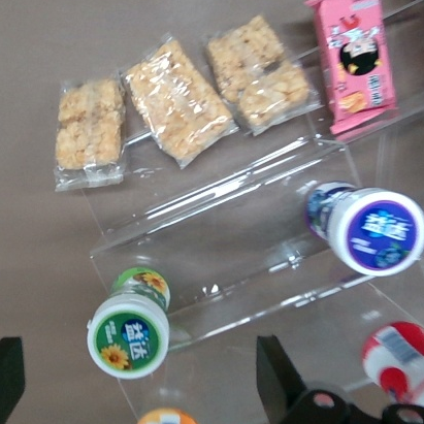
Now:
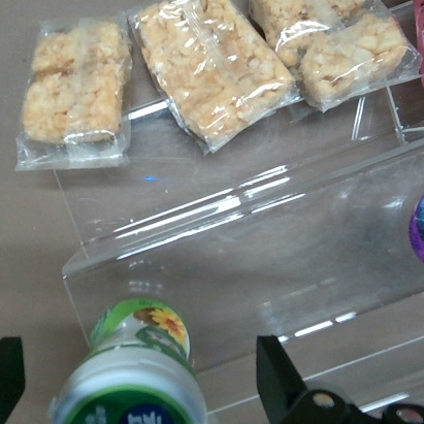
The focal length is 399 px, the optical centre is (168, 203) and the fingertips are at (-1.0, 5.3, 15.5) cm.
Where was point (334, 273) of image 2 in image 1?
[264, 243]
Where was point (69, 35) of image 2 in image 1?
[81, 92]
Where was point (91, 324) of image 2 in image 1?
[110, 283]
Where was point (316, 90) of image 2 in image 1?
[248, 121]
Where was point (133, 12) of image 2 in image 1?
[124, 70]
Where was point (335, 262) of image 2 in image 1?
[264, 236]
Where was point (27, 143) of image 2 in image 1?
[61, 173]
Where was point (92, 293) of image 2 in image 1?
[109, 265]
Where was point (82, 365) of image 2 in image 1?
[103, 303]
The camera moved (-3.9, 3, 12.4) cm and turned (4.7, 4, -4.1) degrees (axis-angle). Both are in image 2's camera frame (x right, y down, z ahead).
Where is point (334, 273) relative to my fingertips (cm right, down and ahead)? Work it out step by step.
Match in image 1: (264, 243)
Lens distortion: small
With the camera's turn undone = (264, 243) rotated by (-4.7, -4, 4.1) degrees = (232, 281)
Disparity in x = 232 - 334 = -102 px
Pixels from centre = 232 - 168 = 64 px
Depth = (focal length * move right - pixels from centre * move ahead) / disparity = (399 * (-3.9) - 64 * 12.4) / (-102) = (-1556.1 - 793.6) / (-102) = -2349.7 / (-102) = 23.0 cm
Right of the camera = (x - centre x) * depth / focal length = (334 - 168) * 23.0 / 399 = 9.6 cm
Down from the camera = (y - centre y) * depth / focal length = (273 - 203) * 23.0 / 399 = 4.0 cm
From the fingertips = (right, down, depth) - fingertips = (9.6, 4.0, 23.0) - (-1.0, 5.3, 15.5) = (10.6, -1.3, 7.5) cm
Between the fingers? no
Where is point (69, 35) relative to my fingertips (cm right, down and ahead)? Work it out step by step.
Match in image 1: (81, 92)
Lens distortion: small
With the camera's turn undone = (81, 92) rotated by (-4.7, -4, 4.1) degrees = (60, 118)
Disparity in y = 118 - 35 = 83 px
Pixels from centre = 118 - 203 = -85 px
Depth = (focal length * move down - pixels from centre * move ahead) / disparity = (399 * 3 - (-85) * 12.4) / 83 = (1197 - (-1054)) / 83 = 2251 / 83 = 27.1 cm
Right of the camera = (x - centre x) * depth / focal length = (69 - 168) * 27.1 / 399 = -6.7 cm
Down from the camera = (y - centre y) * depth / focal length = (35 - 203) * 27.1 / 399 = -11.4 cm
From the fingertips = (right, down, depth) - fingertips = (-6.7, -11.4, 27.1) - (-1.0, 5.3, 15.5) = (-5.7, -16.7, 11.6) cm
Between the fingers? no
